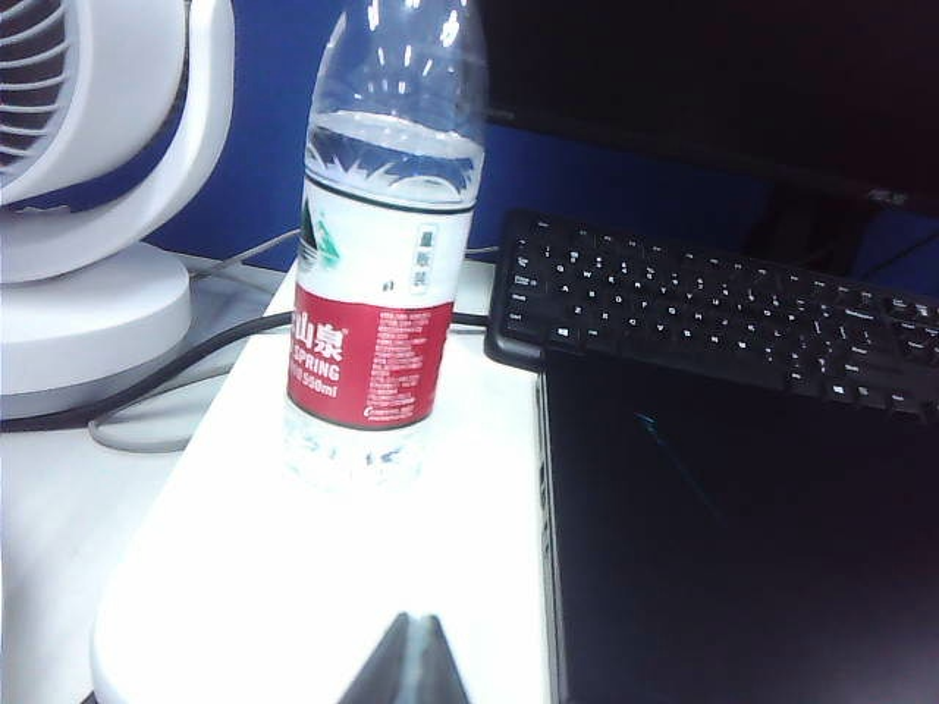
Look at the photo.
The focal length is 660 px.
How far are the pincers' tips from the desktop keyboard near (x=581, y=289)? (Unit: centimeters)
37.9 cm.
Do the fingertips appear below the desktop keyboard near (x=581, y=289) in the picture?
Yes.
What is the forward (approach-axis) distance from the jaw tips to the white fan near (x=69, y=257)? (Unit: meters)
0.272 m.
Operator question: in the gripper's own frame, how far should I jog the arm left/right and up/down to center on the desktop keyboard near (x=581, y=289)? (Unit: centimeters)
Right: 7.4 cm, down: 10.3 cm.
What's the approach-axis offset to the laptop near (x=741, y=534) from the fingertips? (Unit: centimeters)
14.8 cm.
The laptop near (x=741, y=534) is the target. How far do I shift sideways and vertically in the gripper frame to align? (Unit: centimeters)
Right: 11.8 cm, down: 12.5 cm.
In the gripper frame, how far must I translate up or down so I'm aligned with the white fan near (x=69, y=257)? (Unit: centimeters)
Down: 4.9 cm.
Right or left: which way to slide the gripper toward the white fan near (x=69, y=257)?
Left.
